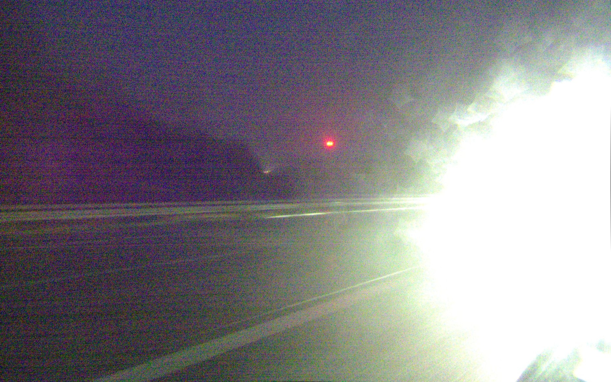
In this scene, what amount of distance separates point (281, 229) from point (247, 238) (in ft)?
8.38

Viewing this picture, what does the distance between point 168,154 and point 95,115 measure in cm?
469

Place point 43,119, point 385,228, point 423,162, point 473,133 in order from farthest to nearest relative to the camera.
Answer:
1. point 423,162
2. point 43,119
3. point 385,228
4. point 473,133

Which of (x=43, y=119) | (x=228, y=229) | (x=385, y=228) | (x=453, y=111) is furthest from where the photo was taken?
(x=43, y=119)

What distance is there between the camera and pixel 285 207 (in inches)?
758

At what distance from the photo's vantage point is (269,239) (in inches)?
375

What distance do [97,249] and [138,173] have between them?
12682mm

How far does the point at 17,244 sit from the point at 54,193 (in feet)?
28.5

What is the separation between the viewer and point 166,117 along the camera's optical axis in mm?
19750

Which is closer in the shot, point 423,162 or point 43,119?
point 43,119

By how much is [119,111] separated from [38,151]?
5.36 m

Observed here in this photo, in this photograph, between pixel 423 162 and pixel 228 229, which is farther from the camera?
pixel 423 162

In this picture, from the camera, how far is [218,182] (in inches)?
927

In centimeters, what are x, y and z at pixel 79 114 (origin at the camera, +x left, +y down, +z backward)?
(1310, -415, -1865)

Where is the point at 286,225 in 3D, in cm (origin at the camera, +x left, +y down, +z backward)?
(61, 152, -1318)

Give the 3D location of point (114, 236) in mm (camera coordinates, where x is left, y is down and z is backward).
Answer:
(5649, 1450, -9564)

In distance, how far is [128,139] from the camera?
17451 mm

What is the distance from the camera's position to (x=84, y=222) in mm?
12185

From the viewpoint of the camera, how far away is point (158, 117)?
2094 cm

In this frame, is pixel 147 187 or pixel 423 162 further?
pixel 423 162

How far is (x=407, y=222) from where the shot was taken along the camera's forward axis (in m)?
15.0

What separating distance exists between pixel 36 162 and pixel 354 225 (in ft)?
57.8

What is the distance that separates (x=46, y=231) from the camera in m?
10.6
